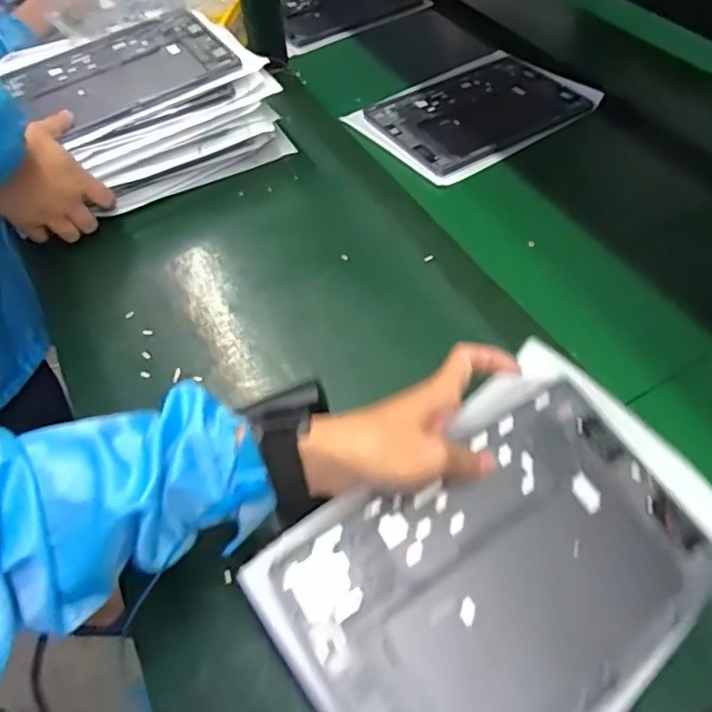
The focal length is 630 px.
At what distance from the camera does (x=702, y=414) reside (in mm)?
500

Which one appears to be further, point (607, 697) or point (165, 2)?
point (165, 2)

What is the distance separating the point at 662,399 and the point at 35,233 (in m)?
0.607

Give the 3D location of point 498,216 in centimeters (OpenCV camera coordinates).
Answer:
(15.4, -15.3, 66.5)

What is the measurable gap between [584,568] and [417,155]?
50.1 cm

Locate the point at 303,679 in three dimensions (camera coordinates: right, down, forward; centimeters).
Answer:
(-2.9, 18.0, 37.4)

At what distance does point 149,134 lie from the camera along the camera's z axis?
66.9cm

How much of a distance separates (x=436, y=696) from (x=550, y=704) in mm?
64

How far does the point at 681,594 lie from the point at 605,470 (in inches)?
3.42

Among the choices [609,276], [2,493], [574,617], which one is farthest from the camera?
[609,276]

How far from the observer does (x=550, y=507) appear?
428 millimetres

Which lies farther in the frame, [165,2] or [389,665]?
[165,2]

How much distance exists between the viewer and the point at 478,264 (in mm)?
613

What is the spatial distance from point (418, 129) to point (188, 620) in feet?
1.974

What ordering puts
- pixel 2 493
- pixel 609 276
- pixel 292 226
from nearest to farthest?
pixel 2 493
pixel 609 276
pixel 292 226

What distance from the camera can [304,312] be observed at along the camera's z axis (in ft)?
1.998

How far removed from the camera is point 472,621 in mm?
388

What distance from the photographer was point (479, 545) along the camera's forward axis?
0.412m

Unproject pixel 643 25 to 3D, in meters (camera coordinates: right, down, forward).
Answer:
(0.436, -0.501, 0.891)

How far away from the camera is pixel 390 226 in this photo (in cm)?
65.0

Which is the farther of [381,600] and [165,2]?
[165,2]

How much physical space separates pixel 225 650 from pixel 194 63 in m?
0.600

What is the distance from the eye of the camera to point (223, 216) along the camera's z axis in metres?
0.712
